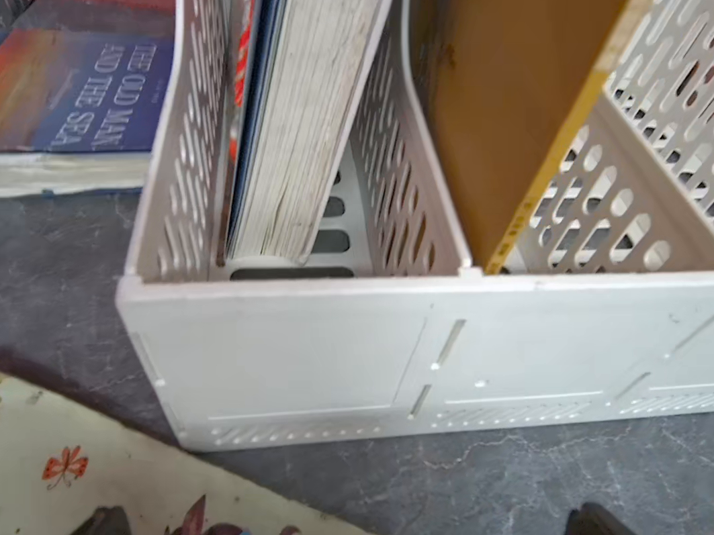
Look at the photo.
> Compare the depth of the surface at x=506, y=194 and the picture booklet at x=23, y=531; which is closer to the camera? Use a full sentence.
The nearer to the camera, of the surface at x=506, y=194 and the picture booklet at x=23, y=531, is the surface at x=506, y=194.
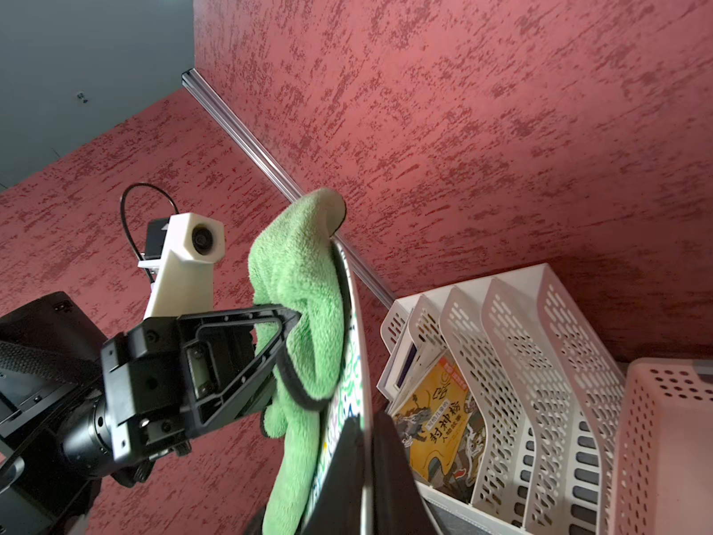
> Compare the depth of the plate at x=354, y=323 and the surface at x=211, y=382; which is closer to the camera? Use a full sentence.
The nearer to the camera, of the plate at x=354, y=323 and the surface at x=211, y=382, is the plate at x=354, y=323.
